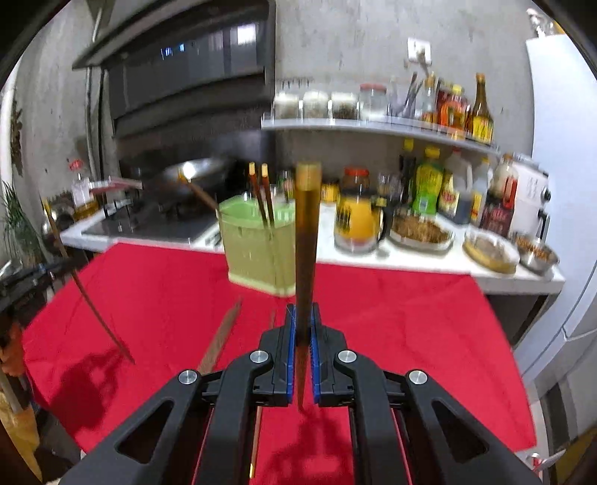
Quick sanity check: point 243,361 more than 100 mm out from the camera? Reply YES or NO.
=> NO
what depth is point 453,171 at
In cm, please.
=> 62.0 cm
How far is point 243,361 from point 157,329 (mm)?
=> 326 mm
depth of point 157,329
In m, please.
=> 0.305 m
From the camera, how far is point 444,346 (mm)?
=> 270 mm
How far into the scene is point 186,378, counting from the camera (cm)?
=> 6.0 cm
